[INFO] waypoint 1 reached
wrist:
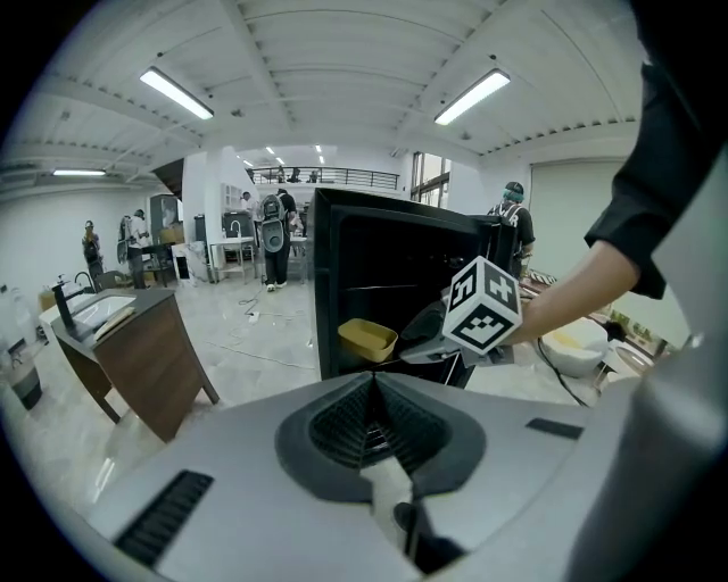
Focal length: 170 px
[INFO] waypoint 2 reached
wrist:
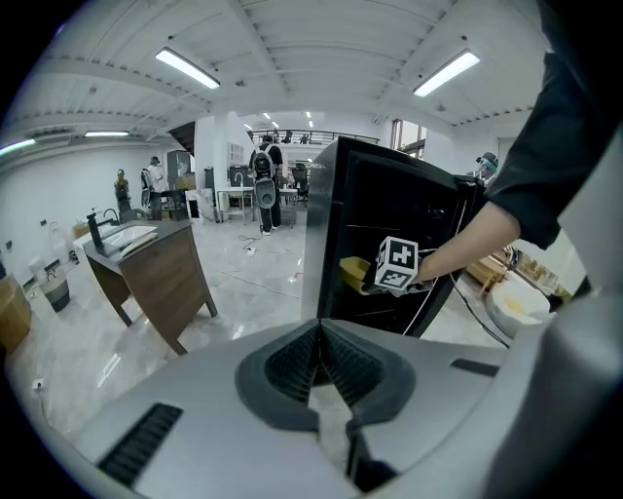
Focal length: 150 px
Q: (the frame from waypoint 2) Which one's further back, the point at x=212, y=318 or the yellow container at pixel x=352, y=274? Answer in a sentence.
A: Of the pair the point at x=212, y=318 and the yellow container at pixel x=352, y=274, the one farther out is the point at x=212, y=318.
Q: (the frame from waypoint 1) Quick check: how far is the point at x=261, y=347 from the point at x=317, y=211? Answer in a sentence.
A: The point at x=261, y=347 and the point at x=317, y=211 sit about 1.56 meters from each other.
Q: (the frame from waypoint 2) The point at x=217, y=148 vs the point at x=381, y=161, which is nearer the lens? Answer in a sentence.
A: Measured from the camera, the closer of the point at x=217, y=148 and the point at x=381, y=161 is the point at x=381, y=161.
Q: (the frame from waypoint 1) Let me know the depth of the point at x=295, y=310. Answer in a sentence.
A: Along the camera's viewing axis, the point at x=295, y=310 is 2.00 meters out.
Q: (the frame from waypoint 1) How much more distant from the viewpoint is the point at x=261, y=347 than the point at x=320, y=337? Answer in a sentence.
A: The depth offset of the point at x=261, y=347 relative to the point at x=320, y=337 is 1.07 meters.
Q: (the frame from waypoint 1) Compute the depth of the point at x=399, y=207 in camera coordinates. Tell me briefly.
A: The point at x=399, y=207 sits 0.24 meters from the camera.
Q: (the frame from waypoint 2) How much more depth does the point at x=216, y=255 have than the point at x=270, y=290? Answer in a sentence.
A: Compared with the point at x=270, y=290, the point at x=216, y=255 is farther from the lens by 0.45 meters.
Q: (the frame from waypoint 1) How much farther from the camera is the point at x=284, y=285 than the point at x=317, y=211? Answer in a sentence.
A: How much farther the point at x=284, y=285 is than the point at x=317, y=211 from the camera: 2.52 meters.
